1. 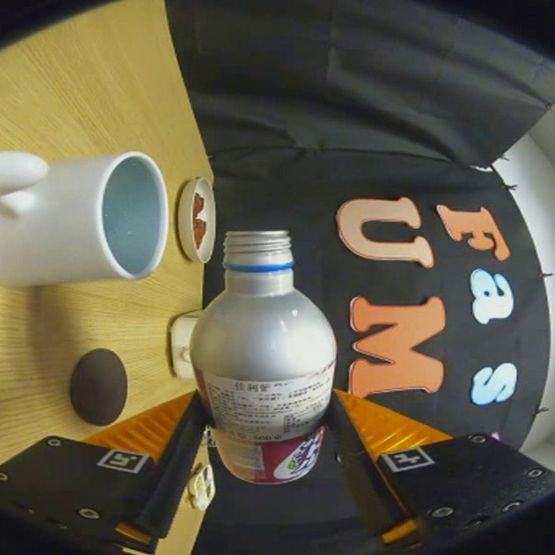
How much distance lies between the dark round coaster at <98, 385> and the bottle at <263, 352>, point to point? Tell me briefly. ~9.4 in
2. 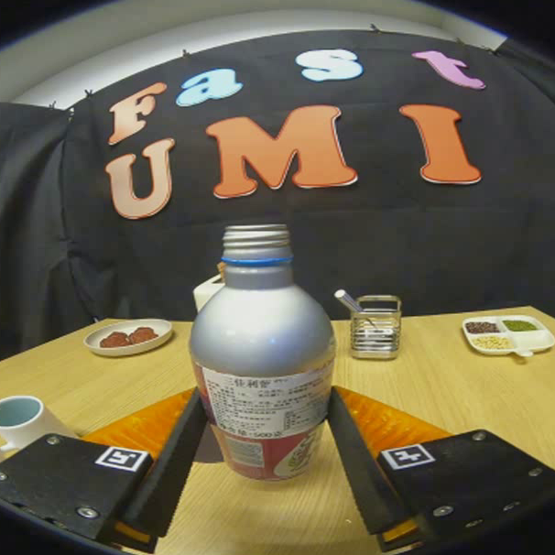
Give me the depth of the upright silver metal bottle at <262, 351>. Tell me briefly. Roughly 4.1 in.
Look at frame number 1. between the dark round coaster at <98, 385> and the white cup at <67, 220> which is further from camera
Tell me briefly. The dark round coaster sits farther back.
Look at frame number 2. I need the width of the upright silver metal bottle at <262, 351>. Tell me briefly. Just about 2.3 in.
